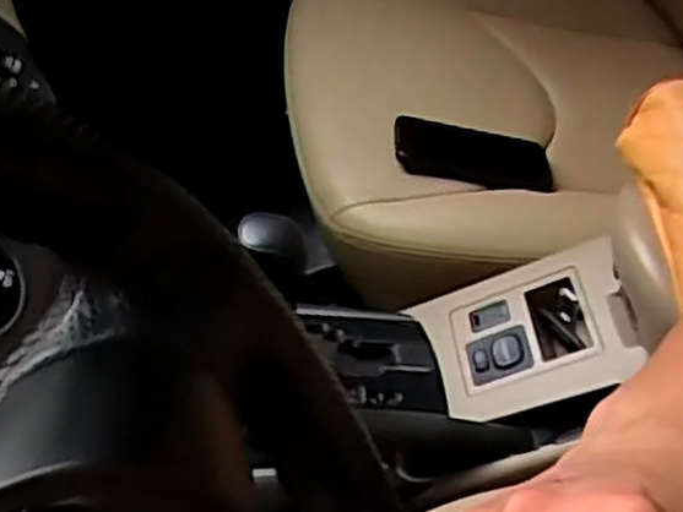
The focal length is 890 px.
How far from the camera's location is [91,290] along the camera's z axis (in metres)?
0.240

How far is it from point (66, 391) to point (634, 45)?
1.073m

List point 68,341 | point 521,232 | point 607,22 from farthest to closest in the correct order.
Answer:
point 607,22 → point 521,232 → point 68,341

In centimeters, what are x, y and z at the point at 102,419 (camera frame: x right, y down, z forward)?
(-5.9, 4.0, 21.9)

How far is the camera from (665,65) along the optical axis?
1164 mm

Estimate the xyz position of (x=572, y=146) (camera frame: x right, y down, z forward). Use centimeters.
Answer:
(26.2, -12.5, 101.3)

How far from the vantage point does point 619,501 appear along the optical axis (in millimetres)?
207

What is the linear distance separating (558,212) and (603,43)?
1.232ft

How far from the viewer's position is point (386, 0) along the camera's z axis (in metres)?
1.130

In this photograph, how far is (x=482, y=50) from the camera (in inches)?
44.24

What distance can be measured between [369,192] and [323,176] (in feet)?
0.155

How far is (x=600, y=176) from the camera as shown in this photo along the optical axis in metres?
0.945

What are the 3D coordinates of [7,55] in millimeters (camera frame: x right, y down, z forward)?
(-216, -130, 573)

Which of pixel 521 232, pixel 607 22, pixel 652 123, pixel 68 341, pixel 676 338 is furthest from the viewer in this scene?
pixel 607 22

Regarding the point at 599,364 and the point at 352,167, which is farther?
the point at 352,167

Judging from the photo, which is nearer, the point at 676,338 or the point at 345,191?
the point at 676,338

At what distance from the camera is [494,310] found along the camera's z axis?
0.762 metres

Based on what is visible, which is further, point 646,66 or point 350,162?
point 646,66

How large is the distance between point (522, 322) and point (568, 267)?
0.211 ft

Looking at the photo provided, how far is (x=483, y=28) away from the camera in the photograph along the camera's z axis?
1124mm

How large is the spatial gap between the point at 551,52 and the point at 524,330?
1.653 ft

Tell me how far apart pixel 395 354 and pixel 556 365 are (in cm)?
13.8

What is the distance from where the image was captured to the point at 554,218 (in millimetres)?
833
